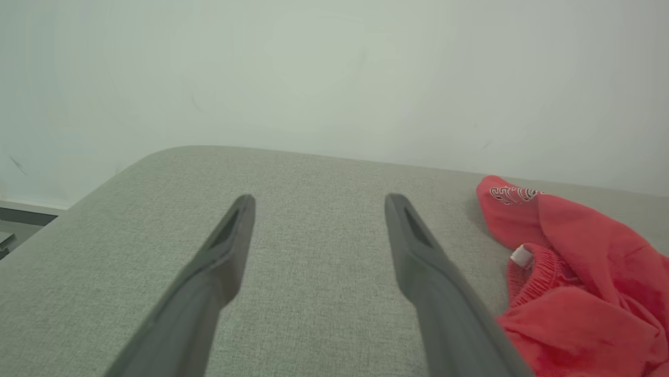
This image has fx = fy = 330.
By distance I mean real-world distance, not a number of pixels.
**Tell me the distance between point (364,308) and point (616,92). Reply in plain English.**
roughly 668 mm

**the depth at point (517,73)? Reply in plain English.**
Estimated at 596 mm.

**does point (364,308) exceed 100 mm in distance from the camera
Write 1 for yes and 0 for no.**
1

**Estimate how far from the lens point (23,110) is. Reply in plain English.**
Around 639 mm.

